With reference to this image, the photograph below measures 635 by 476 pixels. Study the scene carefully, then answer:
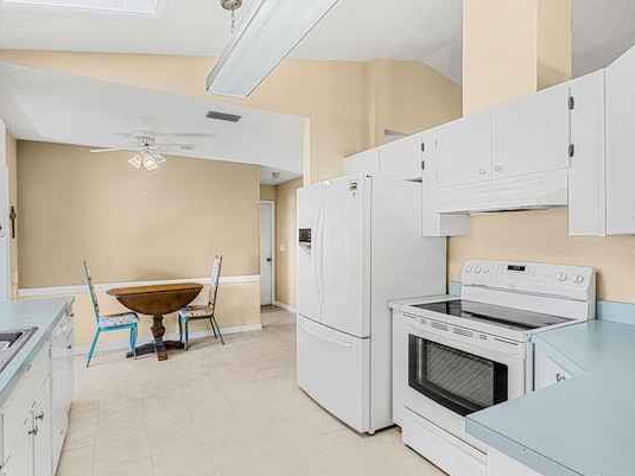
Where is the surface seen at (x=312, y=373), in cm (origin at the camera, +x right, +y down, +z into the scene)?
(-4, 111, 319)

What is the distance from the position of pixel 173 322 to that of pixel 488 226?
157 inches

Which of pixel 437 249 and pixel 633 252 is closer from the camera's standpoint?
pixel 633 252

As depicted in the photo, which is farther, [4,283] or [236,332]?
[236,332]

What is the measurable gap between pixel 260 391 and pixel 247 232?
8.87 ft

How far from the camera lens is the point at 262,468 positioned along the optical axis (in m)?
2.31

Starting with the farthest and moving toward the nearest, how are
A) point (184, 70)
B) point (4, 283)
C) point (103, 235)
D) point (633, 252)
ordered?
1. point (103, 235)
2. point (4, 283)
3. point (184, 70)
4. point (633, 252)

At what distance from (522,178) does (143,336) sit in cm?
456

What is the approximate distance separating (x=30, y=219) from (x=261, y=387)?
3.31 metres

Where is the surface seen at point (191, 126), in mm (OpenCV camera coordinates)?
(-1259, -1113, 3796)

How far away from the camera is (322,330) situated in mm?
3023

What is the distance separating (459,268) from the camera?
2.97 m

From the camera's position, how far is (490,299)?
2.61m

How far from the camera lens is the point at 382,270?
9.02ft

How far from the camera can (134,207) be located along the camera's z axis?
4.86 m

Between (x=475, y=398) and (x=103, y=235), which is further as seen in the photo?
(x=103, y=235)

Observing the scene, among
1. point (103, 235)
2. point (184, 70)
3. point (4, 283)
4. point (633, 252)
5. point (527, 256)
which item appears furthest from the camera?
point (103, 235)

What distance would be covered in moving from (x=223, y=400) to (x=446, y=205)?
2366 millimetres

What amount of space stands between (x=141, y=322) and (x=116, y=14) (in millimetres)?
3696

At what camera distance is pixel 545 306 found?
231cm

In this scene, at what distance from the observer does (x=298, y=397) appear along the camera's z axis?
3.30m

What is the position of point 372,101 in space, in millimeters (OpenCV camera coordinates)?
(526, -1331, 3791)

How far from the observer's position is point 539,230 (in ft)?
8.02
